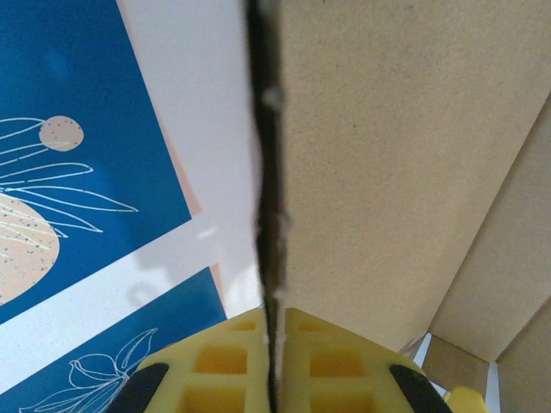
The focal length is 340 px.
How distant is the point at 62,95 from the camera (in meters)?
0.29

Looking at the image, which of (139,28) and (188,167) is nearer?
(139,28)

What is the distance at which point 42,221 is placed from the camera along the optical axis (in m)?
0.35

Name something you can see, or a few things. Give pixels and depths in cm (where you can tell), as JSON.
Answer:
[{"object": "panel", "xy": [387, 172]}, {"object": "blue-and-white wall", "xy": [104, 129], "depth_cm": 33.2}]

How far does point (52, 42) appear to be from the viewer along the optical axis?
266mm

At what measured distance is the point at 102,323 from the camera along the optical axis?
19.45 inches

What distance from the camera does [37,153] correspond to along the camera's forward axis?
12.07 inches

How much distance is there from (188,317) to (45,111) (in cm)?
44.9

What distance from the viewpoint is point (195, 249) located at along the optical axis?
0.53 meters

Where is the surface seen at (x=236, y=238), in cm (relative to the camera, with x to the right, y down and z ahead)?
(-6.4, 5.5, 57.7)

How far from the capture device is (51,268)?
0.39 m

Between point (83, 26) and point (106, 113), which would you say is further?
point (106, 113)

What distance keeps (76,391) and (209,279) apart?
0.919 ft

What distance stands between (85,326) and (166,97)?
0.35 metres

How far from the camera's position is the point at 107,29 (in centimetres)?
28.4

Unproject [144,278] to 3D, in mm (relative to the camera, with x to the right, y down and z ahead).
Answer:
(-190, 105, 494)

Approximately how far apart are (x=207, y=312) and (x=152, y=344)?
0.365 feet

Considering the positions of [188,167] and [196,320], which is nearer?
[188,167]
